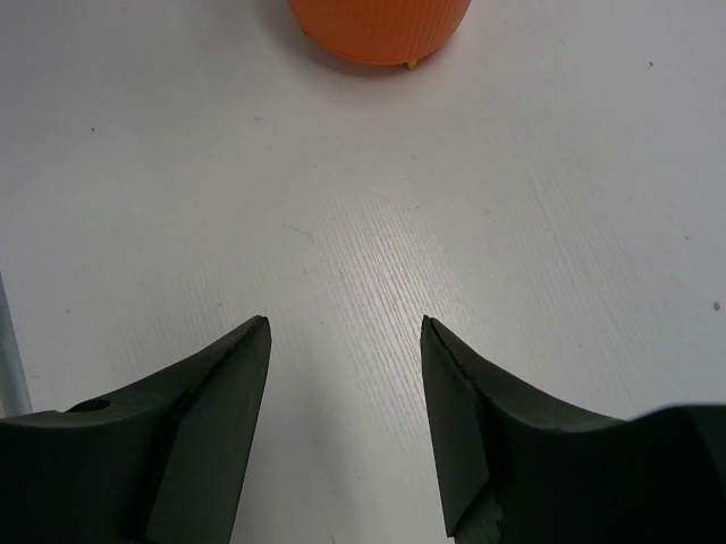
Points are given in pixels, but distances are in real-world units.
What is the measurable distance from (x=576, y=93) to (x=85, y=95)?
15.29 inches

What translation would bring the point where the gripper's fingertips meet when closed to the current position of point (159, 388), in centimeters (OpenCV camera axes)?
(-3.4, 0.5, -6.3)

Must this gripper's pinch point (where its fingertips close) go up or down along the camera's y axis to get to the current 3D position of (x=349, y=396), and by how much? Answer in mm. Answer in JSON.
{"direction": "down", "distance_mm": 63}

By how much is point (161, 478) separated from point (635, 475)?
0.220 ft

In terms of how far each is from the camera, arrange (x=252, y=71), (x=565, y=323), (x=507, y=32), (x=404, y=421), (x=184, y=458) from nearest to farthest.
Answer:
(x=184, y=458) → (x=404, y=421) → (x=565, y=323) → (x=252, y=71) → (x=507, y=32)

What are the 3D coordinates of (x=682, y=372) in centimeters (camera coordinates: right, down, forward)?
(23.2, 6.8, 32.0)

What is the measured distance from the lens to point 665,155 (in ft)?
1.164

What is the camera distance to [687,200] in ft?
1.143

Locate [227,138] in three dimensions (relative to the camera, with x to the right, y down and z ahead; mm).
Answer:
(-103, -106, 335)

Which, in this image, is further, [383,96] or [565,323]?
[383,96]

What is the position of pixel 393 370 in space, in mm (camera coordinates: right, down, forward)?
(21, 63, 308)

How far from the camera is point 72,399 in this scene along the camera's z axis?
0.291 metres

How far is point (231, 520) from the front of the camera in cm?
11.0

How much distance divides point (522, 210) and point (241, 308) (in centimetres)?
22.1

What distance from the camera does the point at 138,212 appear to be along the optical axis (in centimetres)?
31.9

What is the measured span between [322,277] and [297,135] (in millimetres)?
112

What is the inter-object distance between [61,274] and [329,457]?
0.224 meters

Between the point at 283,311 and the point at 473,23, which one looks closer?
the point at 283,311

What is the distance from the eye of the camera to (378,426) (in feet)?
0.983

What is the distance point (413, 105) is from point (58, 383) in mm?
324

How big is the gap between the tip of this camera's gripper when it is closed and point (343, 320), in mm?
164

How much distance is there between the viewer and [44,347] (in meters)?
0.297

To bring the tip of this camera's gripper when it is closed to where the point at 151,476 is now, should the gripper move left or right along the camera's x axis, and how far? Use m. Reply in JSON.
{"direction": "left", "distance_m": 0.026}

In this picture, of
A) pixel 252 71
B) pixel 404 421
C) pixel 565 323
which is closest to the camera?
pixel 404 421

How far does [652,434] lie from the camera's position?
0.120ft

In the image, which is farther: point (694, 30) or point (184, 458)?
point (694, 30)

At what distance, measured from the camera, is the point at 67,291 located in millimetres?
305
